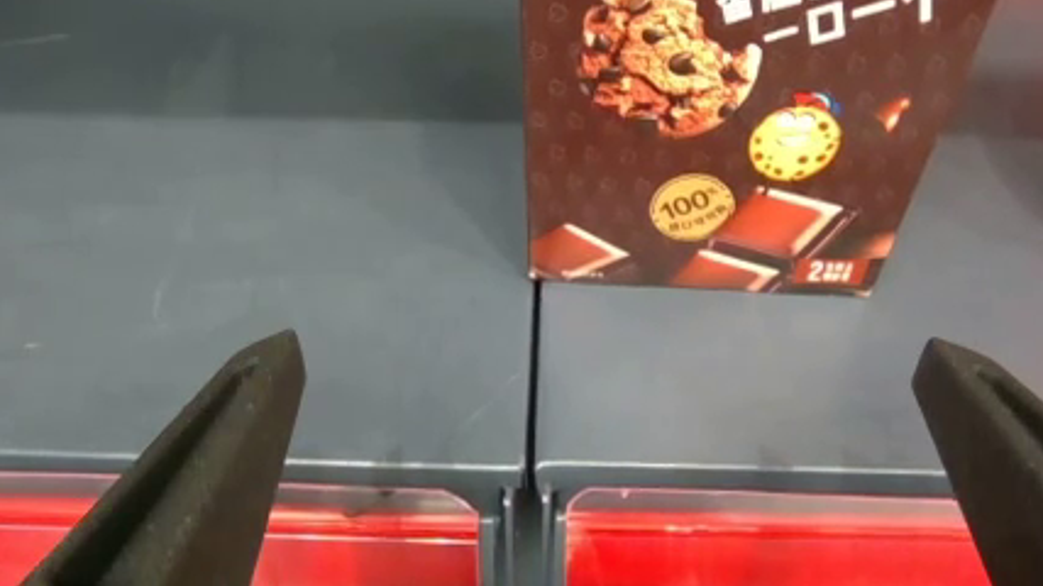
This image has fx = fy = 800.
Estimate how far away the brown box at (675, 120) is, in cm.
17.8
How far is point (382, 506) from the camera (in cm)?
17.7
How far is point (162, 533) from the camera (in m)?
0.082
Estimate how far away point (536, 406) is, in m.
0.198
